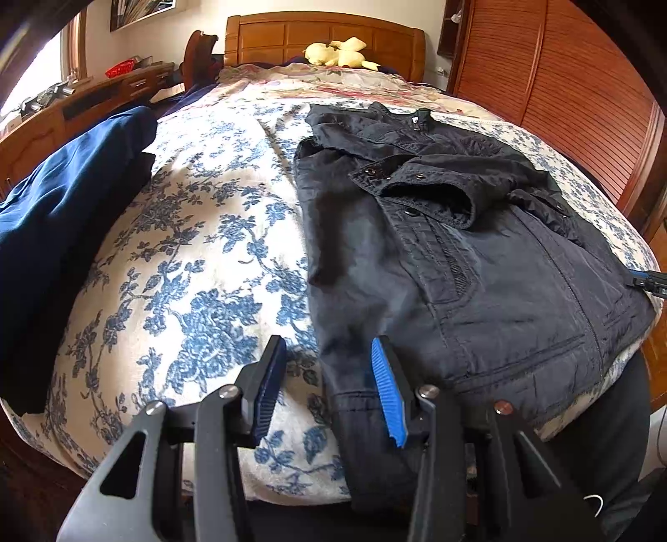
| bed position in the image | x=200, y=259 |
